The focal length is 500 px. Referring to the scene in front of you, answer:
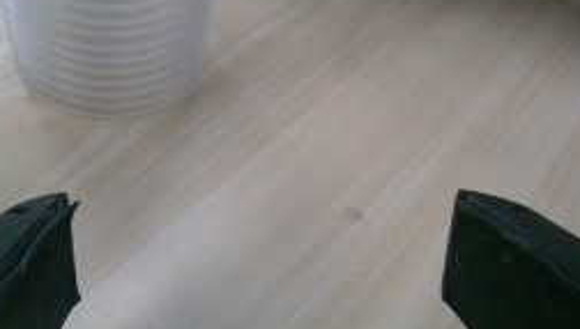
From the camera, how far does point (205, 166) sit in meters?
0.17

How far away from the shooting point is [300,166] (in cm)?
17.6

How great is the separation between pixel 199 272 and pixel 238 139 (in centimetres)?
5.3

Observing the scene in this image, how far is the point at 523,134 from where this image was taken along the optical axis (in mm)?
217

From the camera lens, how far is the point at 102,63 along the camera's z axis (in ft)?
0.49

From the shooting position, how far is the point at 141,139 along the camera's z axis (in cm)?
16.5

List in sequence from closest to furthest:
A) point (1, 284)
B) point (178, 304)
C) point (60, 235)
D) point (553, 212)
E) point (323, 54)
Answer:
point (1, 284) → point (60, 235) → point (178, 304) → point (553, 212) → point (323, 54)

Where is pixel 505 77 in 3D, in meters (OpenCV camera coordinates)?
(0.092, -0.038, 0.237)

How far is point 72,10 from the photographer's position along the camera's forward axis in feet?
0.44

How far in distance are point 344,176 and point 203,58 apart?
6.7 centimetres

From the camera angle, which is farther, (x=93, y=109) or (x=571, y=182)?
(x=571, y=182)

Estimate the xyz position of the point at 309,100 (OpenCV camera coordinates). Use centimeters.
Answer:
(0.7, -2.5, 19.7)

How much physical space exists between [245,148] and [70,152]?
59mm

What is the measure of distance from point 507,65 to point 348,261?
137 millimetres

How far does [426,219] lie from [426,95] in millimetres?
62

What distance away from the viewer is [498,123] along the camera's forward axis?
0.22m

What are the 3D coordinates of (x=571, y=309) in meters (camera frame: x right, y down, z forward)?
(0.038, 0.020, 0.073)

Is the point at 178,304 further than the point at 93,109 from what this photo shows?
No

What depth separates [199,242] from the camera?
14.8cm

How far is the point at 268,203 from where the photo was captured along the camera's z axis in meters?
0.16

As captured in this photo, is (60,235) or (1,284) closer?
(1,284)

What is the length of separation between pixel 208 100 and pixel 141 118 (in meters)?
0.03

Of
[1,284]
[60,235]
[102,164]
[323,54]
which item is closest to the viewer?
[1,284]
